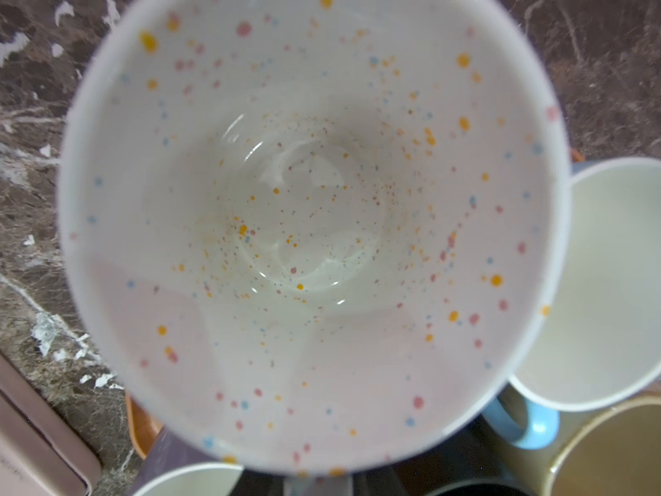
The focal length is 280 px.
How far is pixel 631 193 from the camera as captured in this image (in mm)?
99

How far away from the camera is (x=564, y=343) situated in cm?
12.5

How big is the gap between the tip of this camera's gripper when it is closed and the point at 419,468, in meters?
0.060

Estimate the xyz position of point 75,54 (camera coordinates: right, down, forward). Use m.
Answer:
(-0.142, -0.101, 0.146)

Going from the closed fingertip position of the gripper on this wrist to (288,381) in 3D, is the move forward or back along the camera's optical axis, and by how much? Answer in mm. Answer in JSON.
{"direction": "back", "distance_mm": 20}

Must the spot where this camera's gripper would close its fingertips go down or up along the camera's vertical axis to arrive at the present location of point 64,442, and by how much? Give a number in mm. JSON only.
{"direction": "down", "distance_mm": 72}

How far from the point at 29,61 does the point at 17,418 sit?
0.197 metres

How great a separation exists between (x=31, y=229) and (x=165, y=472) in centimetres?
15.9

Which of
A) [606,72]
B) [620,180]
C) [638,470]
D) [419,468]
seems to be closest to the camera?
[620,180]

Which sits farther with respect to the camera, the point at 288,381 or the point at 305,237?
the point at 305,237

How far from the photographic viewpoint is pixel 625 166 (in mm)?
89

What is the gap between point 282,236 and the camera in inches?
5.24

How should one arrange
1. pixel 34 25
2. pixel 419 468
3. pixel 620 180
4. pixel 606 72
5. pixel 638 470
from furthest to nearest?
1. pixel 606 72
2. pixel 638 470
3. pixel 34 25
4. pixel 419 468
5. pixel 620 180

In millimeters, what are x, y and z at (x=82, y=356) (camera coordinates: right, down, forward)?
(-167, 68, 178)

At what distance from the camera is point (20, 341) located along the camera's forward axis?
170 millimetres

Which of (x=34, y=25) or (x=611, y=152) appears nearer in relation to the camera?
(x=34, y=25)

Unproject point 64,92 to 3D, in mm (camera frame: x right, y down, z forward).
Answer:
(-150, -82, 148)

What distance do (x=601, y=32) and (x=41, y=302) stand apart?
1.304 ft

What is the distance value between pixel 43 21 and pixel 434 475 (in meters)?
0.281

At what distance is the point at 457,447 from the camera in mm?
125

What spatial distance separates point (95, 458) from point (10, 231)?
0.157 m

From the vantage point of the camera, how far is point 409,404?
0.063 m

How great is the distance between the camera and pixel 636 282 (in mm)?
115

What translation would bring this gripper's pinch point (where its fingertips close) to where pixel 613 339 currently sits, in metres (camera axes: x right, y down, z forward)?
(0.118, -0.017, 0.023)

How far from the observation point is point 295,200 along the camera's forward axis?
0.132m
